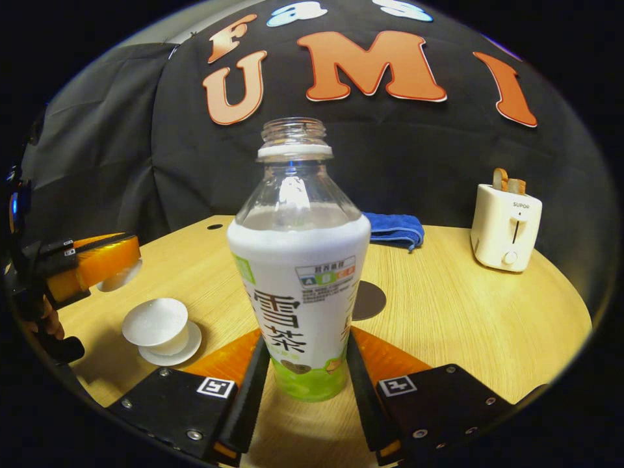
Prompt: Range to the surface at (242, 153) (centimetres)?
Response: approx. 58.8 cm

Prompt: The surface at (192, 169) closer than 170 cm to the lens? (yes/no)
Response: yes

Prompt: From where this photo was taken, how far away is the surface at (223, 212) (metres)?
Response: approx. 0.723 m

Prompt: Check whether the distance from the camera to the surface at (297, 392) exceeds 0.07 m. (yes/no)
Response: yes

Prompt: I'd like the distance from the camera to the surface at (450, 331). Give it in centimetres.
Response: approx. 17.8 cm

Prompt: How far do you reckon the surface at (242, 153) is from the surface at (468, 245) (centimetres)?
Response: approx. 68.4 cm

